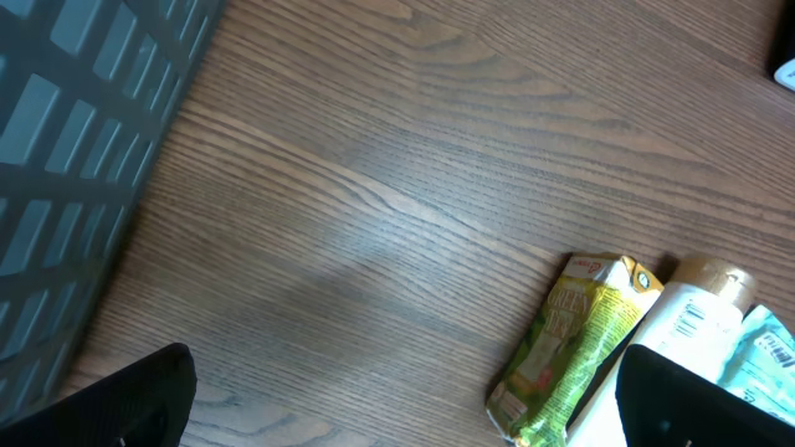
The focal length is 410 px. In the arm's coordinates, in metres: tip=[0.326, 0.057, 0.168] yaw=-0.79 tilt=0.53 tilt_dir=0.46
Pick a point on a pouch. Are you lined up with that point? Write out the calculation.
Pouch: at (572, 348)
Where the gripper would land: (349, 286)
Error right in the picture ≈ 0.132 m
Error up in the picture ≈ -0.033 m
Picture right, in the arm's axes = (cos(yaw), sin(yaw)) = (cos(-0.79), sin(-0.79)) = (0.704, -0.710)
Picture up, in the arm's axes = (-sin(yaw), cos(yaw)) = (0.710, 0.704)
Move = error right × picture right + error up × picture up = 0.132 × (0.704, -0.710) + (-0.033) × (0.710, 0.704) = (0.069, -0.117) m
Target = tip + move = (0.326, 0.057) + (0.069, -0.117) = (0.395, -0.060) m
Distance to move = √(0.069² + (-0.117)²) = 0.136 m
Lined up (within 0.02 m)? 0.136 ≥ 0.02, so no
